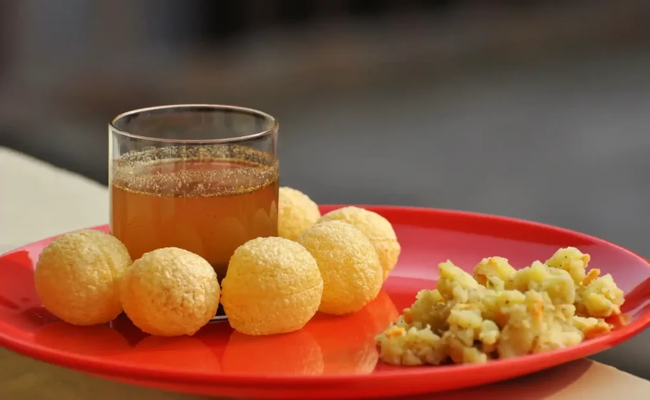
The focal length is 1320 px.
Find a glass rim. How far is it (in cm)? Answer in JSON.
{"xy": [195, 141], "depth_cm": 55.7}
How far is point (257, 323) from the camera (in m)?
0.55
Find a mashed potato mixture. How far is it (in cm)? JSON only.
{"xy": [503, 312], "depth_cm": 51.3}
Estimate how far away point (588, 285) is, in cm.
55.1
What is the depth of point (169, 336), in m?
0.55
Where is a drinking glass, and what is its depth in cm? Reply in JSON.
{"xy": [193, 179], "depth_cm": 58.0}
